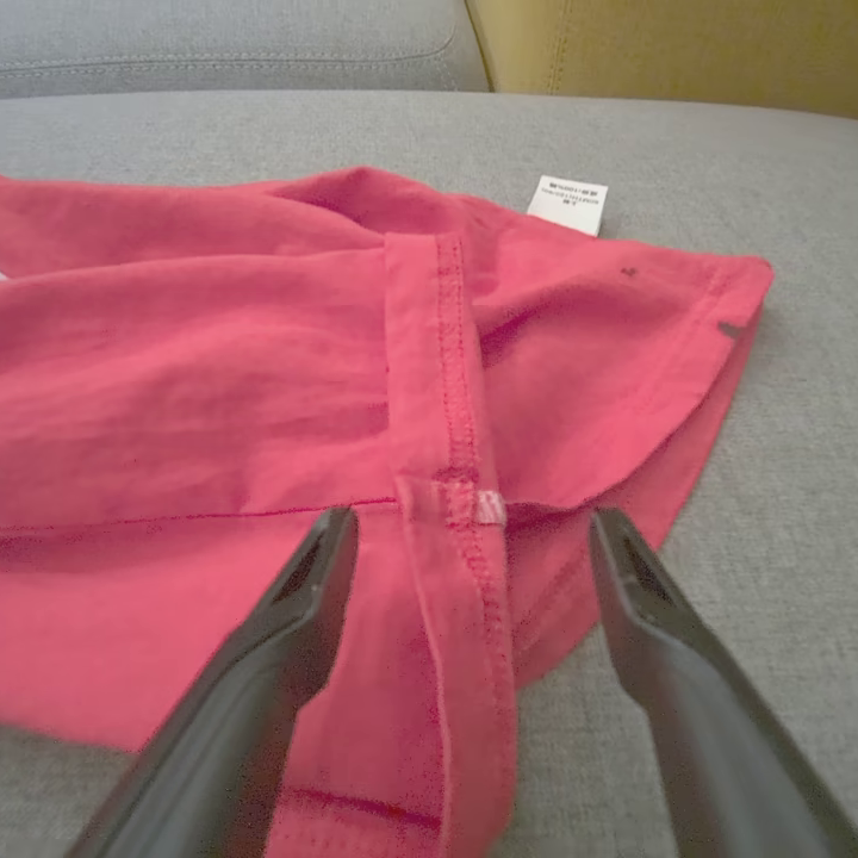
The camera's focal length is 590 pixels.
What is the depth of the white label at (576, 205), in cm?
21.0
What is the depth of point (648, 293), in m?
0.177
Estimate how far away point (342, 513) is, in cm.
10.5
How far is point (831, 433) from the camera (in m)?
0.171
